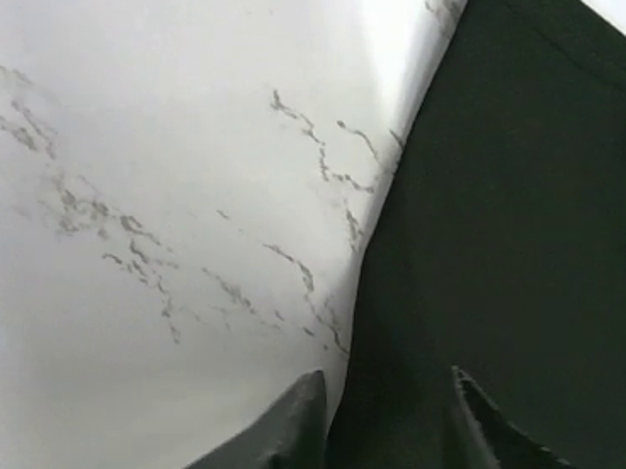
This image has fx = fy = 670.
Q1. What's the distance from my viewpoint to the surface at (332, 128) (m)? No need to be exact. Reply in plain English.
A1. The estimated depth of the surface at (332, 128) from the camera is 0.16 meters.

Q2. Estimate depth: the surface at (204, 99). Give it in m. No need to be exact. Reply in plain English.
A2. From the viewpoint of this photo, the surface at (204, 99) is 0.15 meters away.

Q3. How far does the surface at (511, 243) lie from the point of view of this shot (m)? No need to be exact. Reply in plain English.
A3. The camera is separated from the surface at (511, 243) by 0.17 meters.

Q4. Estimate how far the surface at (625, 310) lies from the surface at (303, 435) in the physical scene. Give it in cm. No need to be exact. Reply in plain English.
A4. distance from the surface at (303, 435) to the surface at (625, 310) is roughly 12 centimeters

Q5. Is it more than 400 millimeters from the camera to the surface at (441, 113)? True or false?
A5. False.

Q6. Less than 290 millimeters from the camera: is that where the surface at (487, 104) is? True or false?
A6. True.

